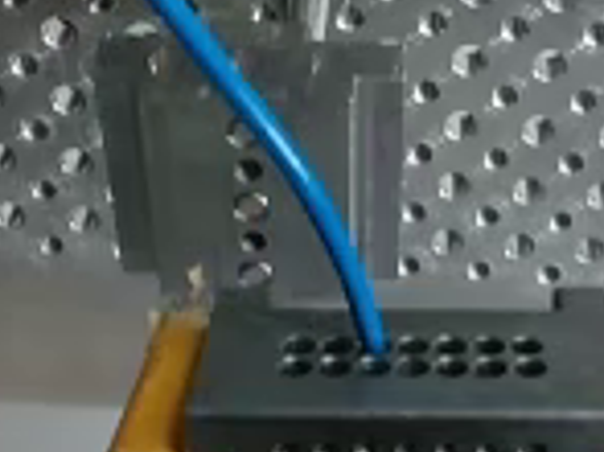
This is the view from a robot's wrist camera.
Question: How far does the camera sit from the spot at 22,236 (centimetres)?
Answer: Maybe 35.1 cm.

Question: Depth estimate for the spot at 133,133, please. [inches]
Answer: I'd say 6.6 in.

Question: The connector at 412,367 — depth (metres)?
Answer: 0.118 m, roughly.

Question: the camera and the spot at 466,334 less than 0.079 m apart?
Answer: nope

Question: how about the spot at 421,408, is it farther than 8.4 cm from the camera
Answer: yep

